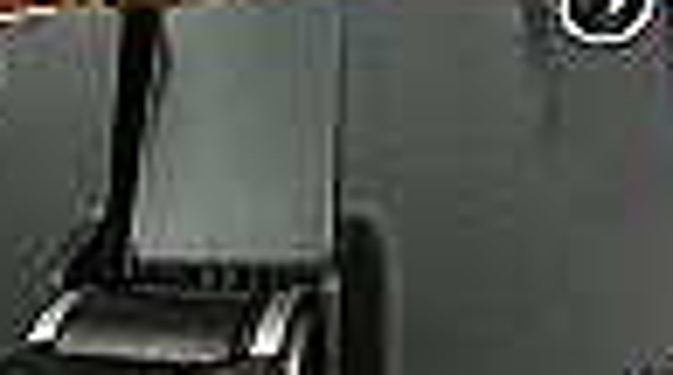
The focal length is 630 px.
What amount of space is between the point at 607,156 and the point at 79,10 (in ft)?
1.39

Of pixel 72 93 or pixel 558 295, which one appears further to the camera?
pixel 72 93

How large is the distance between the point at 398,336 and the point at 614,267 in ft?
0.44

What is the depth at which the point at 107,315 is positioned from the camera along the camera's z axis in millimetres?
404

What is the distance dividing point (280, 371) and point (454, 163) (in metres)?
0.17

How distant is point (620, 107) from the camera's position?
15.10 inches

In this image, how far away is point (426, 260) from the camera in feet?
1.30

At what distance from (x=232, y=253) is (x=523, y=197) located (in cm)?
21.0

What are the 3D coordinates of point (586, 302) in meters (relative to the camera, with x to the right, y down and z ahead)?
(0.148, 0.068, 0.379)

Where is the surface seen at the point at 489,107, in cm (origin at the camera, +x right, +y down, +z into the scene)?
(9.7, -5.1, 40.3)

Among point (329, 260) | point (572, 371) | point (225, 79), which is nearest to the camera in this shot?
point (572, 371)

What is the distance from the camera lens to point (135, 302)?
16.45 inches

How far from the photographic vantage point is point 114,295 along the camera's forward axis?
430 millimetres

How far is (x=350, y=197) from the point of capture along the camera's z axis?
0.42m

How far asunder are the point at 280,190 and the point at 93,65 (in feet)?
0.64

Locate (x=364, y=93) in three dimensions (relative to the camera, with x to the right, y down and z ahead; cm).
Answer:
(1.9, -6.4, 42.7)

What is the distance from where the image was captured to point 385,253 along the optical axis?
403mm

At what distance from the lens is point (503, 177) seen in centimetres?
39.6

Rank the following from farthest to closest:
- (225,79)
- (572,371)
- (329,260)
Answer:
(225,79) → (329,260) → (572,371)

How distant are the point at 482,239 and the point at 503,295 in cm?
3.6

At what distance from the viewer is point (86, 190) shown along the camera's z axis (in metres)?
0.49

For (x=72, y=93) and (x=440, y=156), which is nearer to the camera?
(x=440, y=156)
